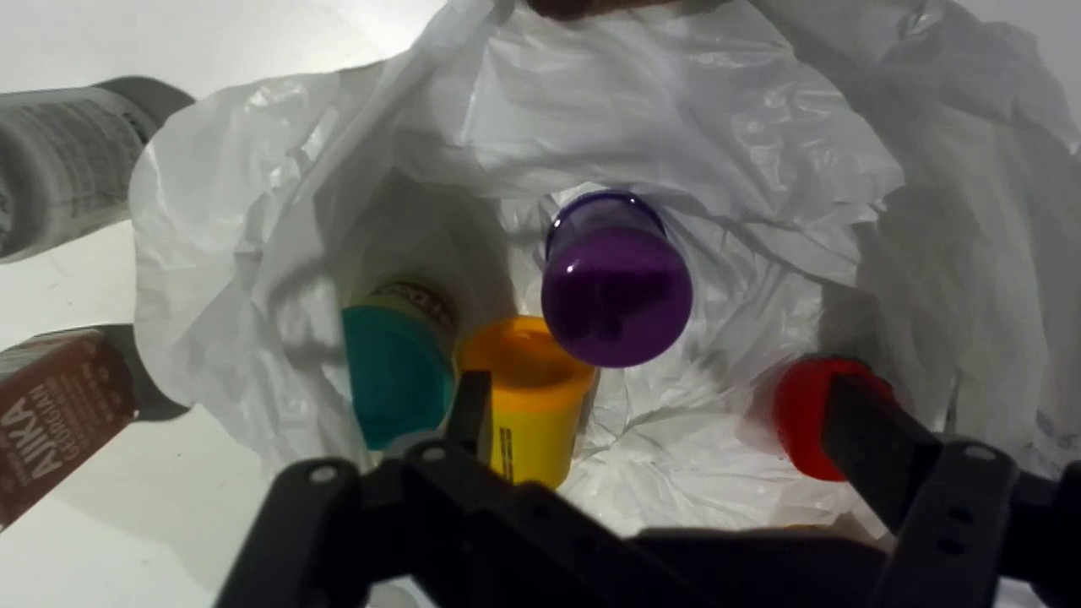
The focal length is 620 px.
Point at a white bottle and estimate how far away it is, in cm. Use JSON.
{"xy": [77, 132], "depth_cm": 18.8}
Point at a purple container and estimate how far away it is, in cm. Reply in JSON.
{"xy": [617, 277], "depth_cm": 18.0}
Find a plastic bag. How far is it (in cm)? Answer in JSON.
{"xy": [403, 165], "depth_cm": 21.7}
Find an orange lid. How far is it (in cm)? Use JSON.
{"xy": [542, 378], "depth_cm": 21.4}
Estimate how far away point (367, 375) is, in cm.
19.4
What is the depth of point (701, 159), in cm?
20.2
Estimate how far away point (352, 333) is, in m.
0.192
